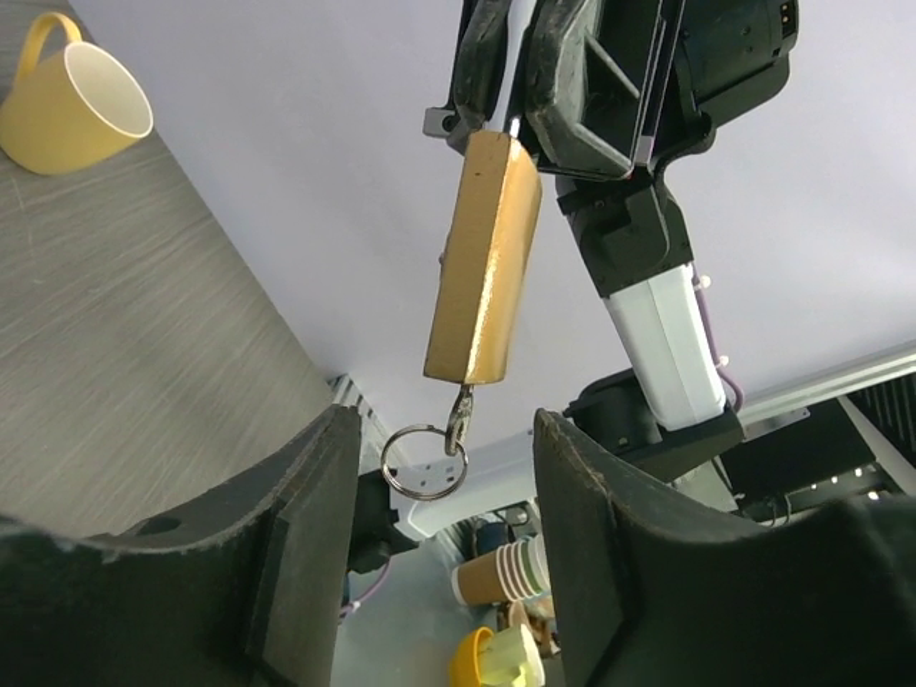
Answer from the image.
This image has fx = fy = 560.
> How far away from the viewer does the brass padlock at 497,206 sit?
about 10.9 cm
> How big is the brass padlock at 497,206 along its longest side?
about 4.8 cm
